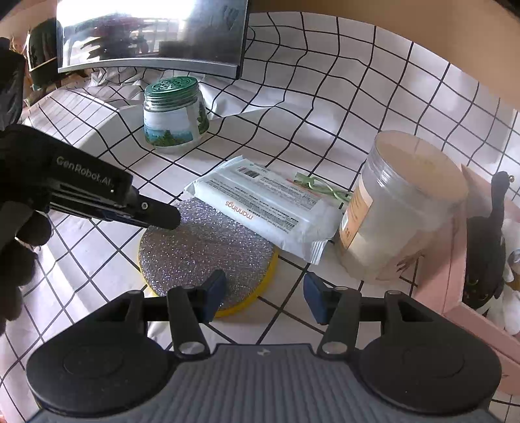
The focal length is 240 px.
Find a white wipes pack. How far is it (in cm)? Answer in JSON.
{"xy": [263, 208], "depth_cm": 19.2}
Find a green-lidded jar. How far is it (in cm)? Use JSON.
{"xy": [174, 113], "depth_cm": 23.1}
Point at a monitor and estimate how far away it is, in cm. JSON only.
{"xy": [149, 33], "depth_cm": 24.6}
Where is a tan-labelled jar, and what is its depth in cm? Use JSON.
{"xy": [399, 208], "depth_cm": 12.5}
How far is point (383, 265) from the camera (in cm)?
15.9
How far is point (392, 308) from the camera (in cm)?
7.3
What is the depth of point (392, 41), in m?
0.188
